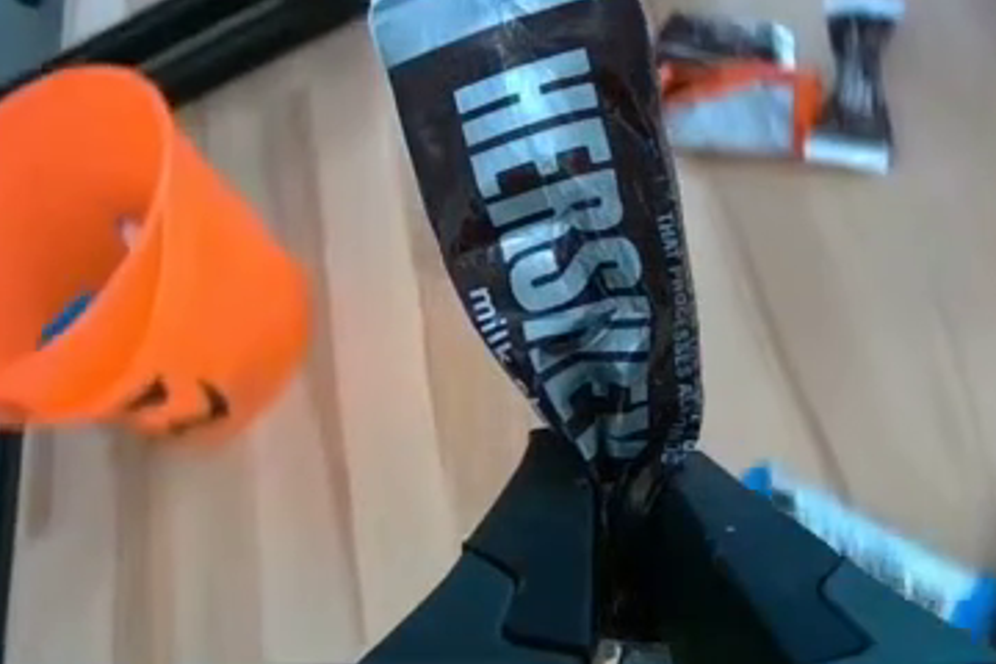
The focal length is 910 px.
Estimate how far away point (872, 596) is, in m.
0.069
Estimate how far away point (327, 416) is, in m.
0.399
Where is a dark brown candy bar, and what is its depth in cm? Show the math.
Pixel: (513, 40)
Edges: (440, 245), (678, 210)
Span in the image = √((678 - 440)² + (245 - 210)²) = 241 px
Physical span ≈ 2.5 cm
Distance from the camera = focal length × physical span / span in the image = 910 × 2.5 / 241 = 9.4 cm
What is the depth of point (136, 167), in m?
0.410
